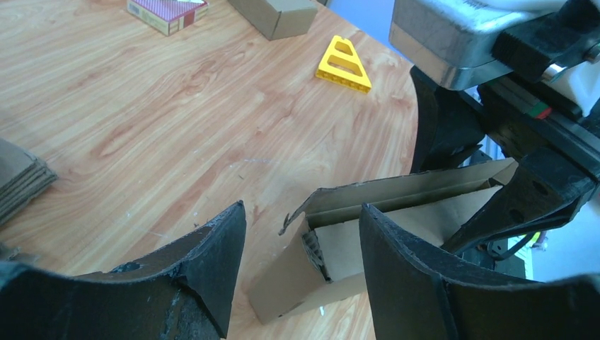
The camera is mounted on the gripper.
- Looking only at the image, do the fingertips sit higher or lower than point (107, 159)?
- lower
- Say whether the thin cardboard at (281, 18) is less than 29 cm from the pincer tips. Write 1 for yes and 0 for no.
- 0
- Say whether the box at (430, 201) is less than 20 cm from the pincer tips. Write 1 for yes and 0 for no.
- 1
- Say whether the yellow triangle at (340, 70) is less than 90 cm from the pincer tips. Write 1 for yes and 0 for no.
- 1
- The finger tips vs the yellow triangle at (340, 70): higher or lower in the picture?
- lower
